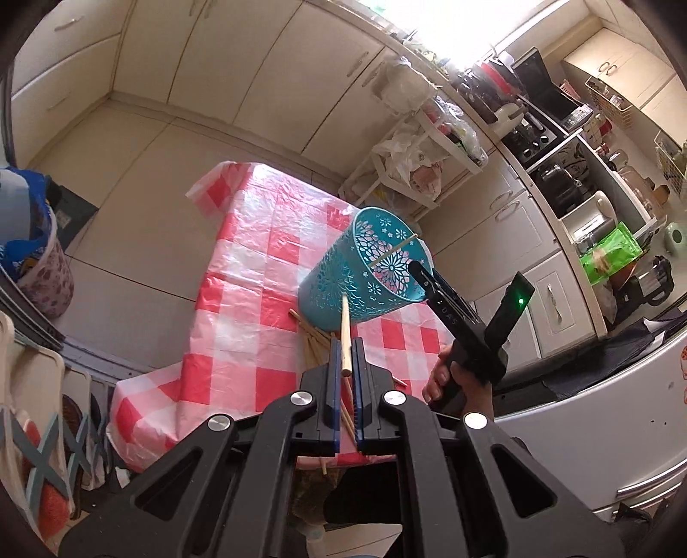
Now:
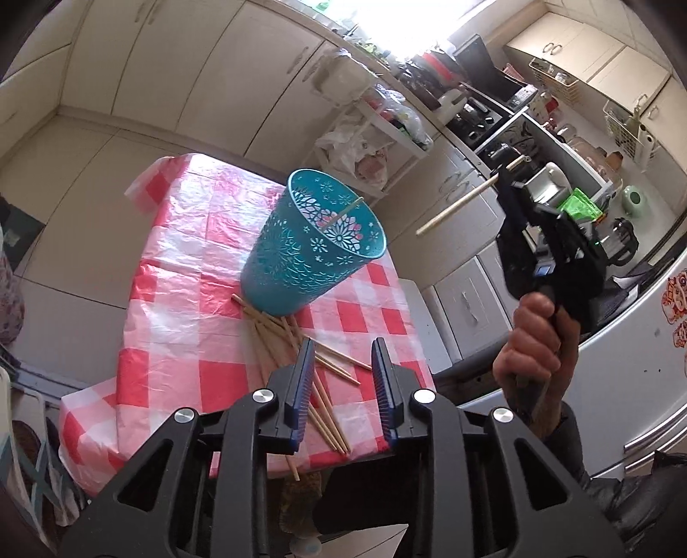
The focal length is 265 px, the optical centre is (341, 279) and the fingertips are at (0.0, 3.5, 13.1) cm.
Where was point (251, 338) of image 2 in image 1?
[303, 350]
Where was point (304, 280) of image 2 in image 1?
[357, 311]
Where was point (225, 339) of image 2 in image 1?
[281, 350]
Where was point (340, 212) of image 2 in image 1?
[395, 245]
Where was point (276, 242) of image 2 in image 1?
[336, 276]
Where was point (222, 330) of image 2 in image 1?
[279, 342]
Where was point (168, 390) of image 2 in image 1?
[229, 391]
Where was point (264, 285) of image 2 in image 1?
[320, 307]
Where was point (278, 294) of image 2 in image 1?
[332, 316]
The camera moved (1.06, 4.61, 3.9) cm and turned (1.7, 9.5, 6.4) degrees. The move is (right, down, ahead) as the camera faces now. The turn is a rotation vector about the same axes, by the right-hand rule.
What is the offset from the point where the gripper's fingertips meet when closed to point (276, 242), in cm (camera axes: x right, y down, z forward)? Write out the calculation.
Same point in image 1: (336, 276)
Lens distortion: small
Corrected for the turn = (336, 276) rotated by (-1.7, -9.5, -6.4) degrees = (292, 287)
Disparity in y = 287 - 242 = 45 px
Pixels from centre = 287 - 279 = 8 px
Depth = (focal length * move down - pixels from centre * move ahead) / disparity = (265 * 4.61 - 8 * 3.9) / 45 = (1221.65 - 31.2) / 45 = 1190.45 / 45 = 26.5 cm
Right of the camera = (x - centre x) * depth / focal length = (276 - 341) * 26.5 / 265 = -6.5 cm
Down from the camera = (y - centre y) * depth / focal length = (242 - 279) * 26.5 / 265 = -3.7 cm
From the fingertips = (right, down, depth) - fingertips = (-6.5, -3.7, 26.5) - (0.0, 3.5, 13.1) = (-6.5, -7.2, 13.4) cm
Between the fingers? no
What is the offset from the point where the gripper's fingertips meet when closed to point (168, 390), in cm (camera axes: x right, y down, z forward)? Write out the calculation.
Same point in image 1: (229, 391)
Lens distortion: too large to triangulate
Depth by eye ≈ 19.9 cm
Right of the camera ≈ -16.7 cm
Down from the camera ≈ 10.8 cm
From the fingertips = (right, down, depth) - fingertips = (-16.7, 10.8, 19.9) - (0.0, 3.5, 13.1) = (-16.7, 7.3, 6.8) cm
Between the fingers? no
